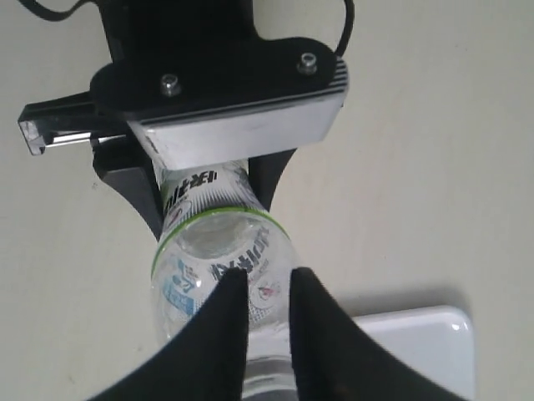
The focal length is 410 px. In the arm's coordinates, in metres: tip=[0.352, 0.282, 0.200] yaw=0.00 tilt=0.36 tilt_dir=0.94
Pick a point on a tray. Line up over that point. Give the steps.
Tray: at (417, 352)
Where the gripper would land: (203, 211)
Offset right in the picture ≈ 0.195 m
Offset up in the picture ≈ -0.130 m
Picture right, in the arm's axes = (cos(yaw), sin(yaw)) = (cos(0.00), sin(0.00)) = (1.000, 0.000)
Picture up, in the arm's axes = (-sin(yaw), cos(yaw)) = (0.000, 1.000)
Move = offset right × picture right + offset up × picture up = 0.195 × (1.000, 0.000) + (-0.130) × (0.000, 1.000) = (0.195, -0.130) m
Goal = tip + move = (0.352, 0.282) + (0.195, -0.130) = (0.547, 0.152) m
Distance to move = √(0.195² + (-0.130)²) = 0.234 m
Lined up before the move (within 0.02 m)? 0.234 ≥ 0.02, so no
